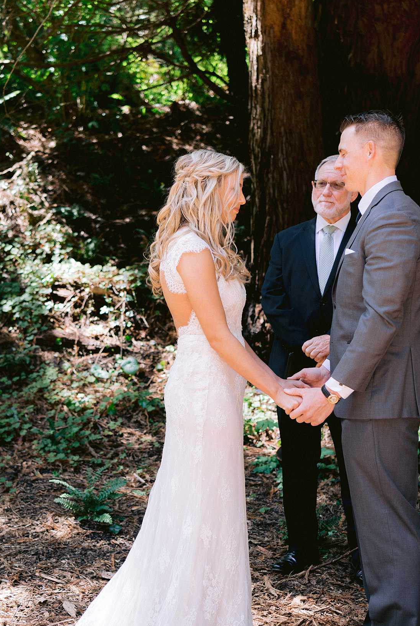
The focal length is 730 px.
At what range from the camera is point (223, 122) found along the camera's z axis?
962 centimetres

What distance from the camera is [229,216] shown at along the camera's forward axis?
3.34 meters

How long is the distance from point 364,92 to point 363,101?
0.08 m

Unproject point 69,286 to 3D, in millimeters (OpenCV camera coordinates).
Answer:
(-1532, -288, 7967)

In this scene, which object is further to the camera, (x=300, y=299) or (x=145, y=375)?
(x=145, y=375)

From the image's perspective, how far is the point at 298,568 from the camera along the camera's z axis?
4.32 metres

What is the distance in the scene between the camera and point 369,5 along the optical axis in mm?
6136

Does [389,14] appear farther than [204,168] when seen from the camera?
Yes

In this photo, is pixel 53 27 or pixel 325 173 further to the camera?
pixel 53 27

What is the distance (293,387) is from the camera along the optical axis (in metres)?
3.51

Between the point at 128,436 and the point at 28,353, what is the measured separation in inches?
62.4

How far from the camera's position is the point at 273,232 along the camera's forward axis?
6.44m

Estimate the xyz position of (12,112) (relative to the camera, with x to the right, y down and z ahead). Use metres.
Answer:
(-2.33, -2.37, 8.66)

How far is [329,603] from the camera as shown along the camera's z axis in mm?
3928

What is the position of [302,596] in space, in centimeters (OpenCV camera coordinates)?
(51, 157, 401)

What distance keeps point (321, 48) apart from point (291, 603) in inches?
182

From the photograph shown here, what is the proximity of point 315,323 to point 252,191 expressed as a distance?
8.90 feet

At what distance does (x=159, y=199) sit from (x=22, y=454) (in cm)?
392

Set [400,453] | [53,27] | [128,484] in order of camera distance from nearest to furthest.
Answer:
[400,453], [128,484], [53,27]

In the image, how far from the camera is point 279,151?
245 inches

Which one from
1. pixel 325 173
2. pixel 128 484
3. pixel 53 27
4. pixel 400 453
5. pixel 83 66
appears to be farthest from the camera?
pixel 83 66

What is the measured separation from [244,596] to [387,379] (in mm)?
1182

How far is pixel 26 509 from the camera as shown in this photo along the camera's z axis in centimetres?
530
